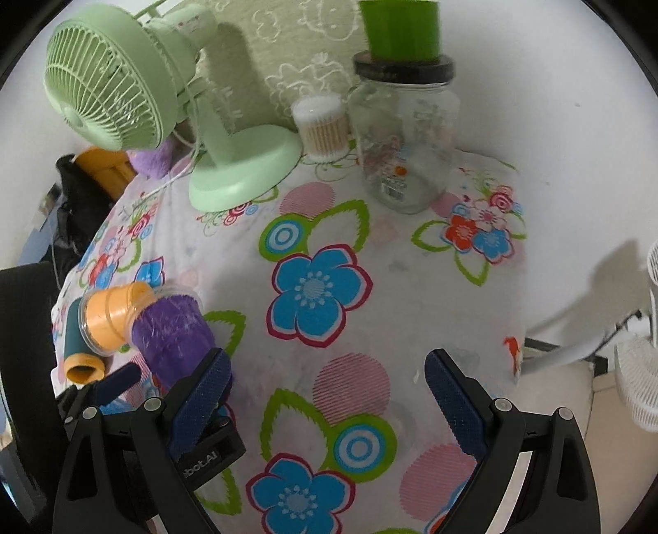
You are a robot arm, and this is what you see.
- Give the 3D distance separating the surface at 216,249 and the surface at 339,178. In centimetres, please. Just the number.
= 15.7
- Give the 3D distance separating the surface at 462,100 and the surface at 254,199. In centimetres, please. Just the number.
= 28.0
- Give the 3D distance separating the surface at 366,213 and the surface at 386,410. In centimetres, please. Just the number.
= 17.4
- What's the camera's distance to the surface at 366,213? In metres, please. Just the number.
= 0.236
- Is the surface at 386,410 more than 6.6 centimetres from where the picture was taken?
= yes
